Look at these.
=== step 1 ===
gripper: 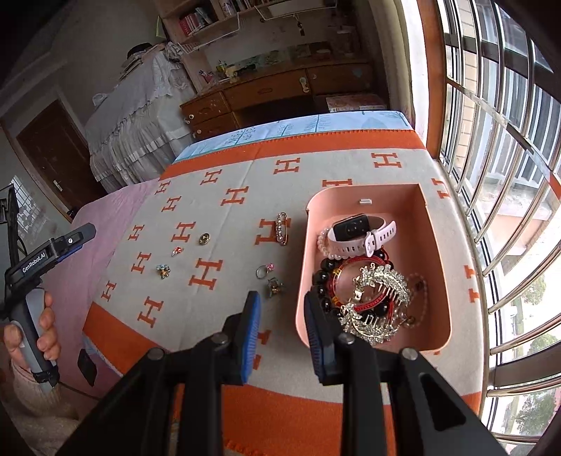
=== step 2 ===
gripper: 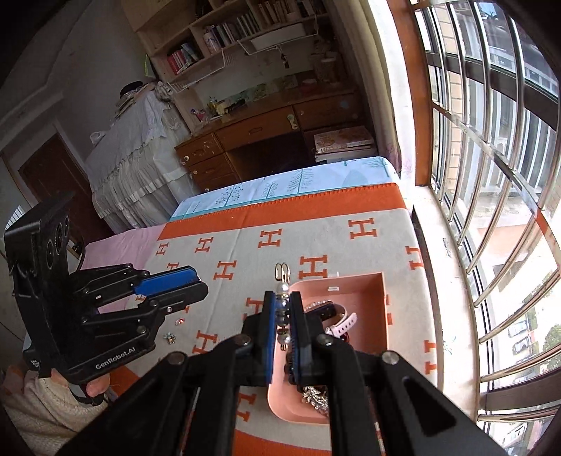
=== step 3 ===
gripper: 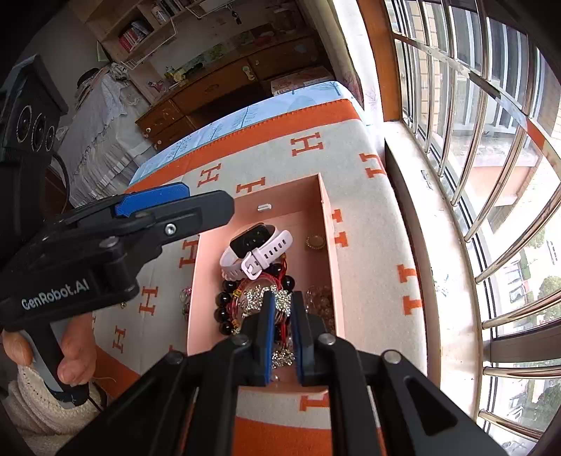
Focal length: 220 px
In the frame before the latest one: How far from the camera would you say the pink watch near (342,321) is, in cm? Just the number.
22.8
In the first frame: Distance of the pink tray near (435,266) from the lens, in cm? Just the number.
16.0
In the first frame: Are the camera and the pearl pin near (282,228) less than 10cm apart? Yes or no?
no
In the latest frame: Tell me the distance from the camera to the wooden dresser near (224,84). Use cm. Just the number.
86.6
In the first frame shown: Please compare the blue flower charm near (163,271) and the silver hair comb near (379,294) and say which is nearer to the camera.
silver hair comb
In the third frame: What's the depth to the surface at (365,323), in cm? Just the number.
15.9
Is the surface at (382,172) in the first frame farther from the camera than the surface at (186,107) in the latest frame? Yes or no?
no
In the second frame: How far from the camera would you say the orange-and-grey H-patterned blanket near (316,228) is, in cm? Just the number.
39.3
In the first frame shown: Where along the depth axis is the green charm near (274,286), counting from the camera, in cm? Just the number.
22.8
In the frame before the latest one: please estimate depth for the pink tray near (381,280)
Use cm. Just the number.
24.1
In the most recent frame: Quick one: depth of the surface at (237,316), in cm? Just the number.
19.3
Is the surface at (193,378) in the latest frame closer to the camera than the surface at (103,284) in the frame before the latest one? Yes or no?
yes
